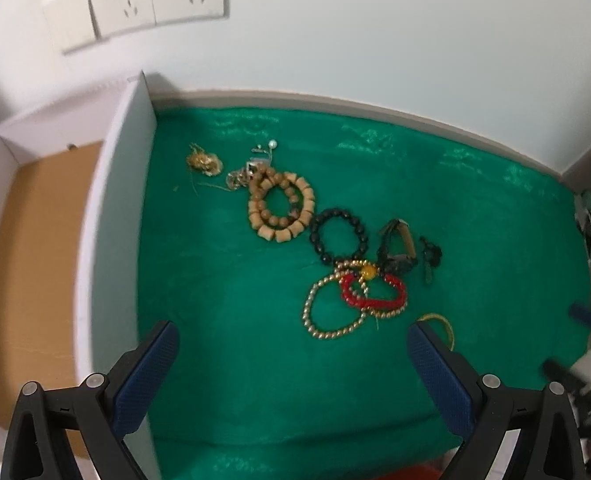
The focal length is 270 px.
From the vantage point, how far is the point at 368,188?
35.8cm

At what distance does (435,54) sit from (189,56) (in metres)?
0.335

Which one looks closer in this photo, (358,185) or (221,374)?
(221,374)

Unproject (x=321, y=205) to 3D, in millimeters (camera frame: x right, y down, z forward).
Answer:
(32, -43, 335)

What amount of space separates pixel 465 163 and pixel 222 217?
427 mm

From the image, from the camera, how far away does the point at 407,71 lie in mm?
313

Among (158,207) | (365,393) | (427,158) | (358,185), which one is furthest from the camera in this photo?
(427,158)

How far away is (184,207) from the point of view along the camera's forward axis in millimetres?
305

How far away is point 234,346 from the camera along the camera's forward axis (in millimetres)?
253

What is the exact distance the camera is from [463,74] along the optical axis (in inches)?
11.85

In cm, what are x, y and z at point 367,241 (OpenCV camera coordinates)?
(8.8, 0.1, 32.4)

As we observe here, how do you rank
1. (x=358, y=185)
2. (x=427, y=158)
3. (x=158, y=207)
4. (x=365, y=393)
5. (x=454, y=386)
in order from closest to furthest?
(x=454, y=386) → (x=365, y=393) → (x=158, y=207) → (x=358, y=185) → (x=427, y=158)

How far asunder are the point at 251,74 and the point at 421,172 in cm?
29.4

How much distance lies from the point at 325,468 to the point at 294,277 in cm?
21.9

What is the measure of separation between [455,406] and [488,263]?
384 millimetres

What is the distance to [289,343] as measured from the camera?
0.263 m

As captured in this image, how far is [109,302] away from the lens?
0.619ft

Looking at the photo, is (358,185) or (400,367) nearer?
(400,367)

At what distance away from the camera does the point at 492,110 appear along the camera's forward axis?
0.355 meters

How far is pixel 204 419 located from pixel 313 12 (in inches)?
18.20

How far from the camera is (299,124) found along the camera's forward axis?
1.196 feet

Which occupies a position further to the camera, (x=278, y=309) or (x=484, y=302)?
(x=484, y=302)

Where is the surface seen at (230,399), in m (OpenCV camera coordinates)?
(-0.064, 0.157, 0.230)
